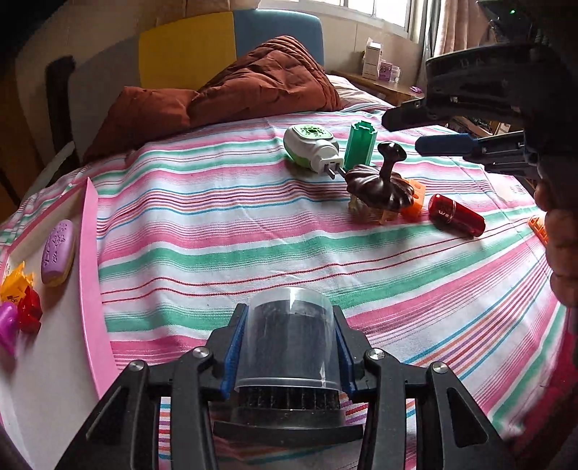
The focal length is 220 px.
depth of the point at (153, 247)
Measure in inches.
5.5 in.
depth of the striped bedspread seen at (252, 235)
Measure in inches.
6.5 in.
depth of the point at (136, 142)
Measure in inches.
10.5 in.
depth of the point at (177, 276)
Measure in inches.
5.2 in.
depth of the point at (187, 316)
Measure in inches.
4.6 in.
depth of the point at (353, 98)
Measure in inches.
17.4 in.
